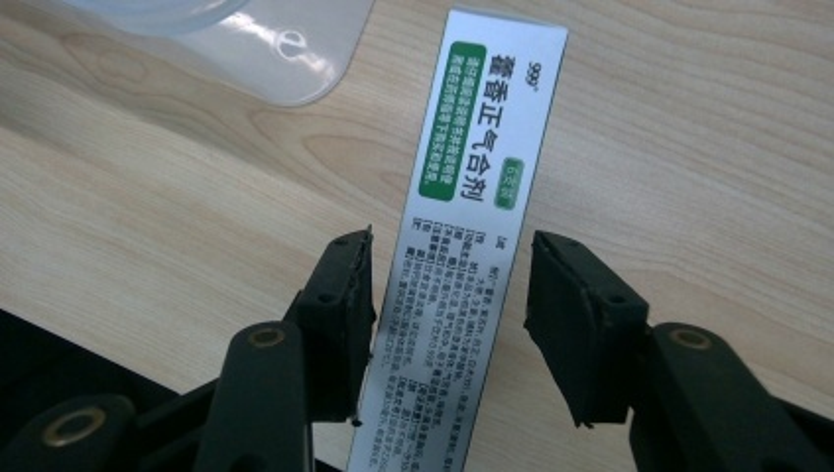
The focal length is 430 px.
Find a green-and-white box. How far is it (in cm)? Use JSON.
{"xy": [498, 58], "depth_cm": 9.7}
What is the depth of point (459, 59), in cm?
9.7
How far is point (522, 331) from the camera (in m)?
0.191
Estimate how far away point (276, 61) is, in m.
0.193
